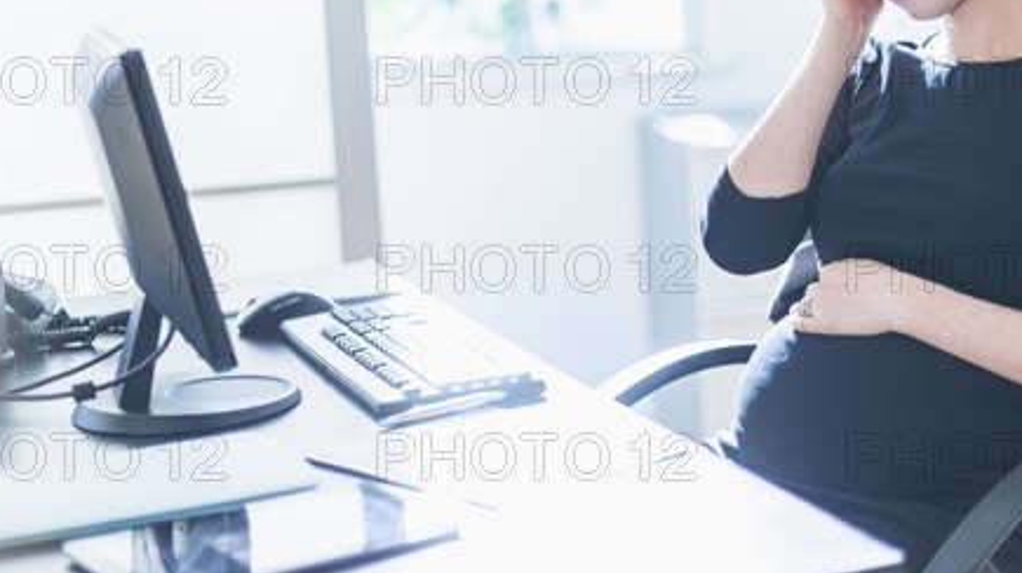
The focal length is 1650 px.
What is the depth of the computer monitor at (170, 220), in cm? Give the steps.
Edges: (137, 48), (135, 438)
True size ≈ 37.8 cm
Apparent size = √((137 - 135)² + (438 - 48)²) = 390 px
Depth = focal length × true size / apparent size = 1650 × 37.8 / 390 = 159.9 cm
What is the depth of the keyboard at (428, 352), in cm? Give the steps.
Edges: (280, 327), (544, 390)
True size ≈ 29.8 cm
Apparent size = √((544 - 280)² + (390 - 327)²) = 271 px
Depth = focal length × true size / apparent size = 1650 × 29.8 / 271 = 181.4 cm
